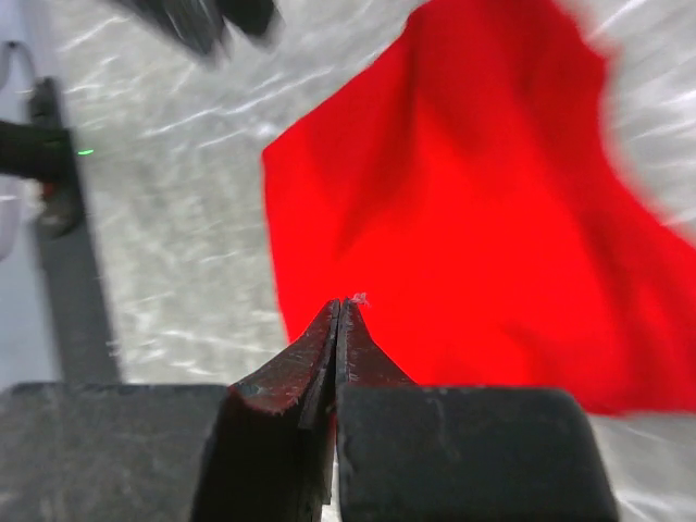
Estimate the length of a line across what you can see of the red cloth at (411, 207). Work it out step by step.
True size ≈ 22.8 cm
Endpoints: (266, 207), (643, 207)
Size in the image = 643 - 266 = 377 px
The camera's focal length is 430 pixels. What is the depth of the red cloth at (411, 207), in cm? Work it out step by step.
Depth = focal length × true size / size in the image = 430 × 22.8 / 377 = 26.0 cm
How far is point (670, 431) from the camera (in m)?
0.207
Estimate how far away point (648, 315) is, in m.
0.196
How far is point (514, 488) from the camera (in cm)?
2.9
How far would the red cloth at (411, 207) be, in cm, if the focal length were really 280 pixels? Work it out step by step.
Depth = focal length × true size / size in the image = 280 × 22.8 / 377 = 16.9 cm
